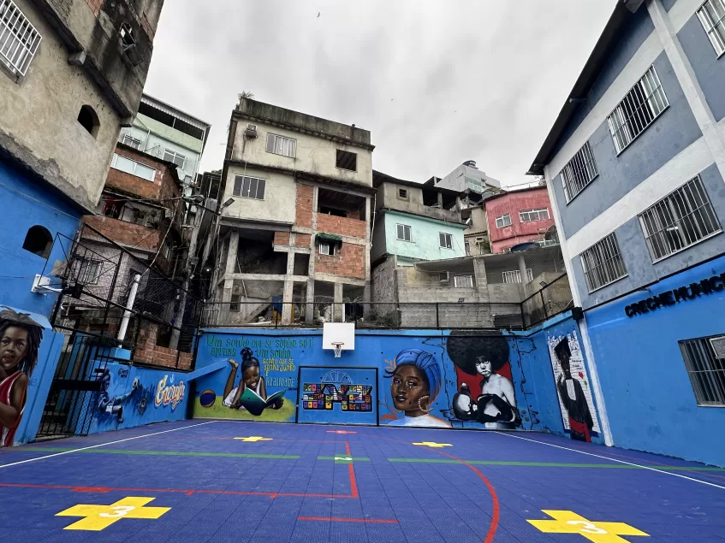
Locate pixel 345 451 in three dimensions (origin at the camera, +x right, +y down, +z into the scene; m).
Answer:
(-0.43, 4.11, 8.30)

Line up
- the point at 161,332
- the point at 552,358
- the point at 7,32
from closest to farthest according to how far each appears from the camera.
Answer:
the point at 7,32
the point at 552,358
the point at 161,332

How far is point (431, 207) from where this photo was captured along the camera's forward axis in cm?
2676

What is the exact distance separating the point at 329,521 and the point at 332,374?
11.5 metres

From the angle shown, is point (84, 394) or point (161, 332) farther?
point (161, 332)

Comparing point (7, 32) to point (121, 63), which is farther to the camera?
point (121, 63)

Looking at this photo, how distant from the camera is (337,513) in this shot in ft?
13.5

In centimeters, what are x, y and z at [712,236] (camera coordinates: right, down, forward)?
(710, -74, 784)

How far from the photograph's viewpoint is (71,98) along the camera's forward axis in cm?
843

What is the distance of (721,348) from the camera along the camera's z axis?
773cm

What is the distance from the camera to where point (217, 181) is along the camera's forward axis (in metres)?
26.4

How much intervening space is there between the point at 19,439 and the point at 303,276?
45.9 ft

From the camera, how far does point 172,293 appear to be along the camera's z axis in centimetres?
1574

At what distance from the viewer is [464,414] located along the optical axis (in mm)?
14755

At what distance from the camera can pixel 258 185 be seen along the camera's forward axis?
20.3m

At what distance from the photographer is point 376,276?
23.0 m

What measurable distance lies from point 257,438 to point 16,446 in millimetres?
5231

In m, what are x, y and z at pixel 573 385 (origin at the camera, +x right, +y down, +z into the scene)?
(6.75, 3.64, 12.21)

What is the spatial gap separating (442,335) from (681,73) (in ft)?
35.2

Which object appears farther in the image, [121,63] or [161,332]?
[161,332]

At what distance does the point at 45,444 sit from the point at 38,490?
4425 millimetres

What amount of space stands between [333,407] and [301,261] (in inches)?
376

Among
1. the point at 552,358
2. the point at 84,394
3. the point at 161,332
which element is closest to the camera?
the point at 84,394
